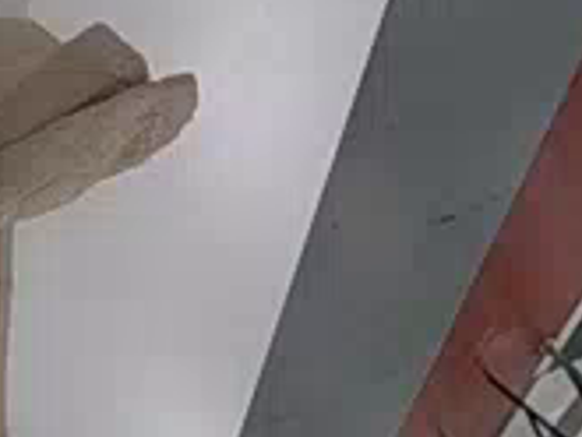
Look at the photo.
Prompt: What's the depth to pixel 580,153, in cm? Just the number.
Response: 268.2

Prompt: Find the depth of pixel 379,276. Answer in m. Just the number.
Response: 2.507

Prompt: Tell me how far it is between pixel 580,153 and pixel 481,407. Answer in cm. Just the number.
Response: 159.4

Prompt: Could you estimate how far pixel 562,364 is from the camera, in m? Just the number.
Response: 3.649

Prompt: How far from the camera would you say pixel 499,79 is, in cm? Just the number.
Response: 215.7

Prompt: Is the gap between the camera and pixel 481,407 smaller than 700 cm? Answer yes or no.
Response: yes

